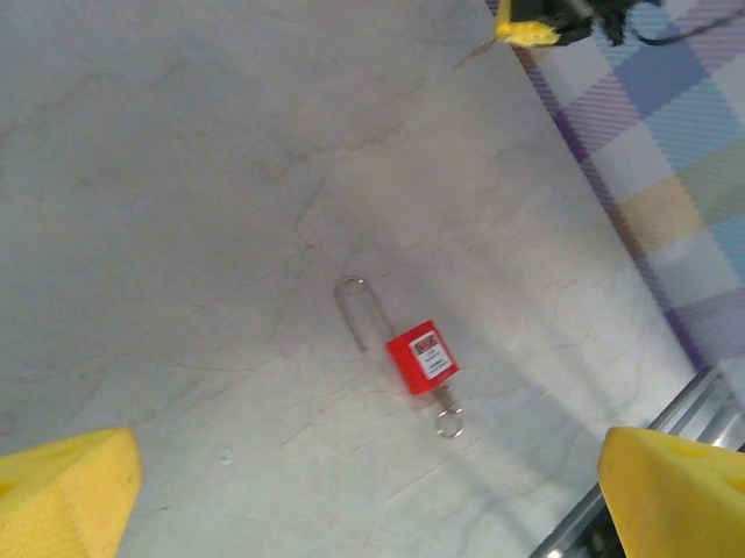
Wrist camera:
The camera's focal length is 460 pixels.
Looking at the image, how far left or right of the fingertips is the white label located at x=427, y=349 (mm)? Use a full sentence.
Taken left-right from the claw, the white label located at x=427, y=349 is located 46mm to the right.
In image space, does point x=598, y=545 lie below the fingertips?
Yes.
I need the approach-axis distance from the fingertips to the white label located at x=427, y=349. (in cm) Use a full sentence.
The white label located at x=427, y=349 lies ahead of the gripper tips, along the gripper axis, by 21.7cm.
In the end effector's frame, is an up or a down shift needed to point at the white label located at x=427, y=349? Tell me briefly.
Go down.
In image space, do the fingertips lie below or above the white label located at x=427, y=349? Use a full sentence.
In the photo, the fingertips are below the white label located at x=427, y=349.
